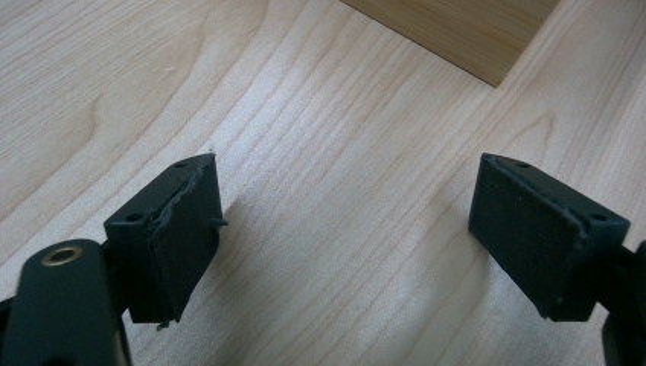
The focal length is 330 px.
If I'm looking through this camera, how far away is the spot at [192, 273]? I need it in millimetres. Leave out the unit. Answer: 75
Is it the case that the spot at [153, 333] is closer to the camera than the spot at [576, 163]? Return a boolean. Answer: true
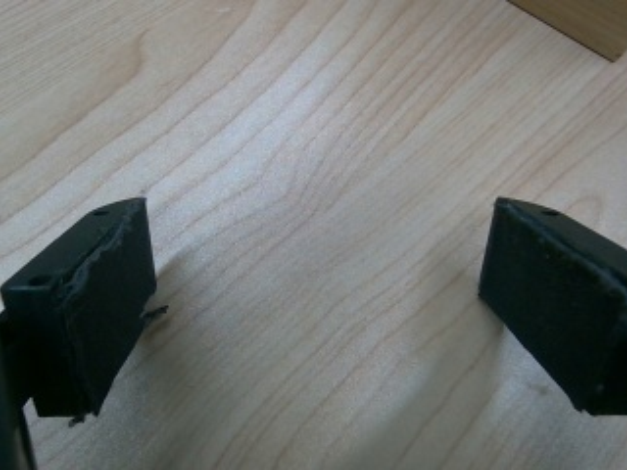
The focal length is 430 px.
If I'm looking through this camera, how far away is the spot at [453, 40]? I need it in millimetres. Leave out the unit. Answer: 138
Is it the case that the spot at [57, 241] is closer to the camera than the spot at [324, 355]? Return a boolean. Answer: true
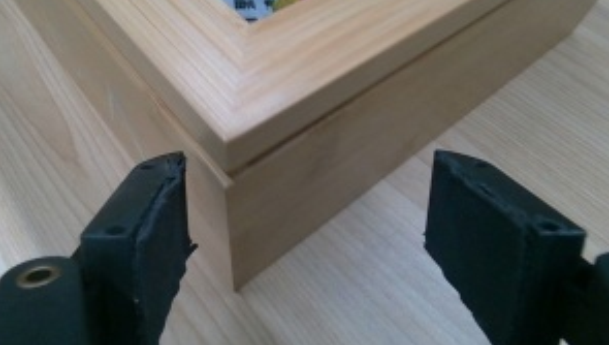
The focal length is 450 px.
If I'm looking through this camera, how far away is the spot at [112, 56]? I need it in millimetres. Leave out the unit. Answer: 117
Is it the case that the spot at [488, 135] is closer to the camera than the spot at [23, 141]? Return a boolean. Answer: false
